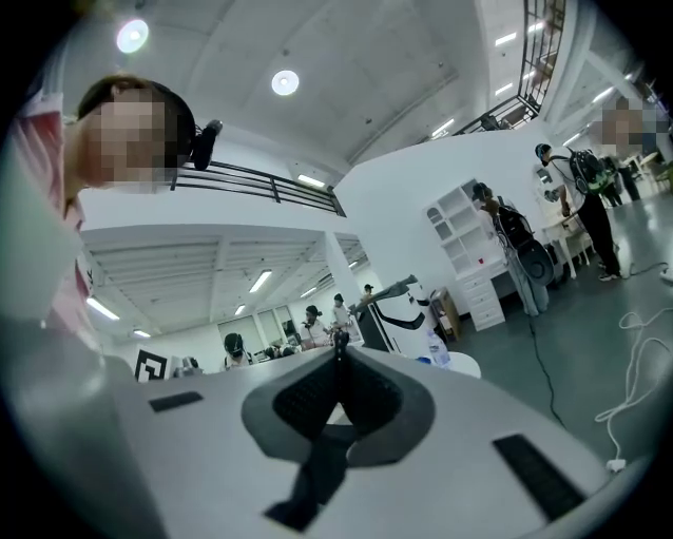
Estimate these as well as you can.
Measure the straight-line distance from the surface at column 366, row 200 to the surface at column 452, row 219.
1.64 m.

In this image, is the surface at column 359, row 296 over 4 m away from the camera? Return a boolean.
False

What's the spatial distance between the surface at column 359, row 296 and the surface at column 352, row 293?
0.12 m.

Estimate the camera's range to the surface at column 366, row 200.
3.00 m.

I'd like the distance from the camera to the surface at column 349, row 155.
5.46 m.

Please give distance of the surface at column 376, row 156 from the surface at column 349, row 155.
1.17 m.

